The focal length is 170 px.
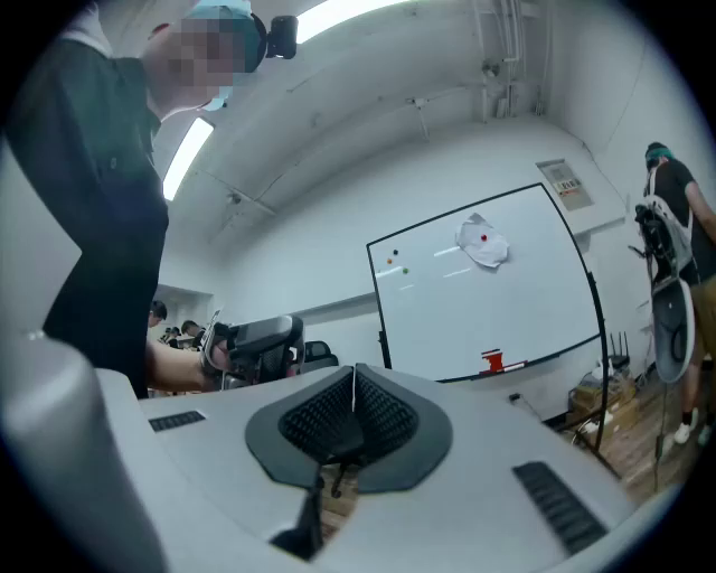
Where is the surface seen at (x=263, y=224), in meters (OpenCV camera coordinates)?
(-1.466, -0.925, 2.318)

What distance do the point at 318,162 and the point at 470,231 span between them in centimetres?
190.2

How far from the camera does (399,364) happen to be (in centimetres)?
89.9

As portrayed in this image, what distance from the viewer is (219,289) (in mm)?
2571

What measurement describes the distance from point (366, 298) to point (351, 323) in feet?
0.95

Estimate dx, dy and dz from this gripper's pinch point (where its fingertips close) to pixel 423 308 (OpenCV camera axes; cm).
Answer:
(35.9, 7.7, 78.8)

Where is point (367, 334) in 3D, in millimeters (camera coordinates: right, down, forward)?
(75, 454, 1523)

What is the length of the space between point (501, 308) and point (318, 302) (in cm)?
150.0

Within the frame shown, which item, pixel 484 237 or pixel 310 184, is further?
pixel 310 184

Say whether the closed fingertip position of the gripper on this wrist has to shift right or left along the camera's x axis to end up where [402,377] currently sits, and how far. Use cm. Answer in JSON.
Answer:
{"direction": "right", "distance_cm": 3.2}

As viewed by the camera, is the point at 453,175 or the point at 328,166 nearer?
the point at 453,175

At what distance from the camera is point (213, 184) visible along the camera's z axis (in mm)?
1609

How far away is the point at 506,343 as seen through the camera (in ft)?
2.20

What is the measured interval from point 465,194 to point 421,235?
0.81 metres

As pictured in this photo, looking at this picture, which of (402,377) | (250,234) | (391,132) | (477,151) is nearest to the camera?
(402,377)

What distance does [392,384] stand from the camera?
82mm

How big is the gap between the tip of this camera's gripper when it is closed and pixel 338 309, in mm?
1596

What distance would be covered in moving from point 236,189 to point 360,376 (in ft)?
8.99

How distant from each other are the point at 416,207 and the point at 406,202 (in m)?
0.12

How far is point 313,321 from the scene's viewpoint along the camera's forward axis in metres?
1.78

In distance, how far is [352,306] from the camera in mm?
1616

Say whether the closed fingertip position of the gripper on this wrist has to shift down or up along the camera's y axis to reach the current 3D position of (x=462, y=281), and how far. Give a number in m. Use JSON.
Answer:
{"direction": "up", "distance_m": 0.071}

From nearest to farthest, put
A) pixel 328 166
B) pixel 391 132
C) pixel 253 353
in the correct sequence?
pixel 253 353
pixel 391 132
pixel 328 166

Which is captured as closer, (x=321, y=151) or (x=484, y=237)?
(x=484, y=237)

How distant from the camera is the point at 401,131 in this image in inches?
58.92

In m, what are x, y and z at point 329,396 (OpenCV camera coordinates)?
(-0.016, 0.060, 0.081)

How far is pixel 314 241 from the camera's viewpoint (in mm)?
1818
